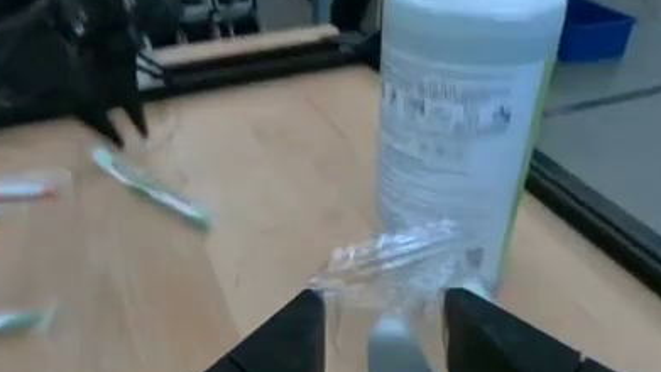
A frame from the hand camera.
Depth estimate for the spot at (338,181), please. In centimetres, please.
about 54.8 centimetres
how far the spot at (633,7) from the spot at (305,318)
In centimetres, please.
about 428.6 centimetres
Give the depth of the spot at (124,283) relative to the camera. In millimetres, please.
about 429 millimetres
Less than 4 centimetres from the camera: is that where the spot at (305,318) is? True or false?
false
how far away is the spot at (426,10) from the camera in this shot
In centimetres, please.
about 30.9 centimetres
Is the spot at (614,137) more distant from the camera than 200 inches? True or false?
false
